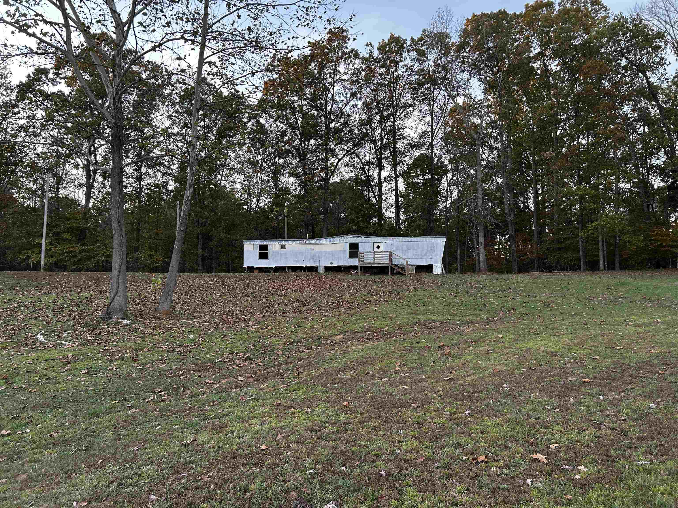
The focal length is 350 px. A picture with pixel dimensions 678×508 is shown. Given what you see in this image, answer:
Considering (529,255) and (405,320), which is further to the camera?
(529,255)

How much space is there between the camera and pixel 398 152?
34.2 m

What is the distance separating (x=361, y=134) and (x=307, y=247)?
1372 centimetres

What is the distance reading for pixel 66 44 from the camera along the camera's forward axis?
1087 cm

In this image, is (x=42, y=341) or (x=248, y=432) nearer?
(x=248, y=432)

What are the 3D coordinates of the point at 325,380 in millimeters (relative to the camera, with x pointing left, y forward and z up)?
(238, 6285, -2255)

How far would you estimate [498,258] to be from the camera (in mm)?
34906

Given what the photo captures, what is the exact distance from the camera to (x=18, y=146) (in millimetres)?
13164

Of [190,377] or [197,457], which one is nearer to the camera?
[197,457]

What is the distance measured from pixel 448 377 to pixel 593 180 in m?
28.1

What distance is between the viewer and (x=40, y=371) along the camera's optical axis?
7.05m

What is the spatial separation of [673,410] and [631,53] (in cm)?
3095

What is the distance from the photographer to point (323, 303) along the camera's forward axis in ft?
47.5

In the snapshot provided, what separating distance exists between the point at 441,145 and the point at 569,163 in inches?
406

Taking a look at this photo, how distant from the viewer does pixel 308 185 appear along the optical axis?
95.0 feet

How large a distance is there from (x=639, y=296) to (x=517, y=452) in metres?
13.9

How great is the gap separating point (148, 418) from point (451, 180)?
108 feet

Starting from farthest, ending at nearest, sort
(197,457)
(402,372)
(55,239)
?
(55,239), (402,372), (197,457)

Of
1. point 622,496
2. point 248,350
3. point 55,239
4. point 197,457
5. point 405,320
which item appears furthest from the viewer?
point 55,239

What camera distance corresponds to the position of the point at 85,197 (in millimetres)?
29250

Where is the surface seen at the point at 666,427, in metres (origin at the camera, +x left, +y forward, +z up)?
(-3.41, 3.67, -1.81)

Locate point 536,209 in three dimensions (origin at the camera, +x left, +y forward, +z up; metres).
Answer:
(-17.42, 31.06, 3.90)

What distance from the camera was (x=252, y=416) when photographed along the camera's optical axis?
493 cm
